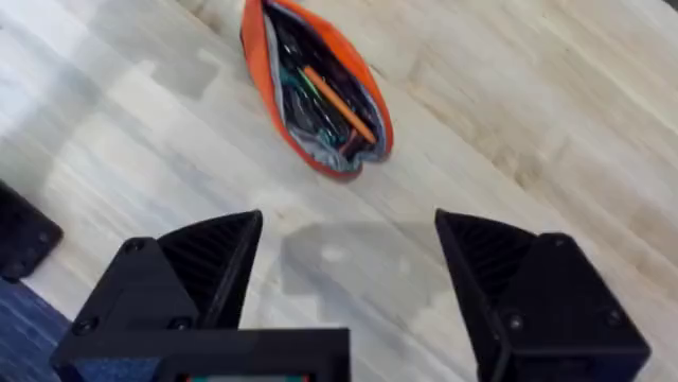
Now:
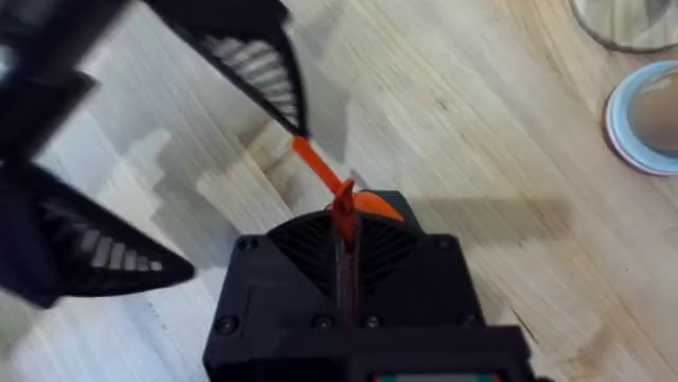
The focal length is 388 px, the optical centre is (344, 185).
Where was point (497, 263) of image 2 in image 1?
[352, 39]
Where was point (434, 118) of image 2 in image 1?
out of view
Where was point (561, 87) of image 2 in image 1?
out of view
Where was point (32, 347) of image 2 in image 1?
[56, 171]
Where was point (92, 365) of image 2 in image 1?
[106, 170]
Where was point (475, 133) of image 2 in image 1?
out of view
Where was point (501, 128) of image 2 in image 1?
out of view
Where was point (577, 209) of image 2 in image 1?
out of view
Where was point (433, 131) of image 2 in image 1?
out of view
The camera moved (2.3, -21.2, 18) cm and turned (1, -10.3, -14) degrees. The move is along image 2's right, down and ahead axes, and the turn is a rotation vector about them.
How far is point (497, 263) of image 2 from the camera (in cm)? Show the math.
Match in image 1: (352, 39)
Lens distortion: small
With the camera's turn undone = (352, 39) rotated by (-1, 10.3, 14) degrees = (457, 58)
Shift in y = 58 − 263 = -205 px
Pixels from centre = 58 − 185 = -127 px
Depth = (focal length × move down − pixels from centre × move ahead) / shift = (388 × (-21.2) − (-127) × 18) / (-205) = (-8225.6 − (-2286)) / (-205) = -5939.6 / (-205) = 29.0 cm
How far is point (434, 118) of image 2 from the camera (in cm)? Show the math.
Match in image 1: out of view, so can't triangulate
Depth ≈ 30.2 cm
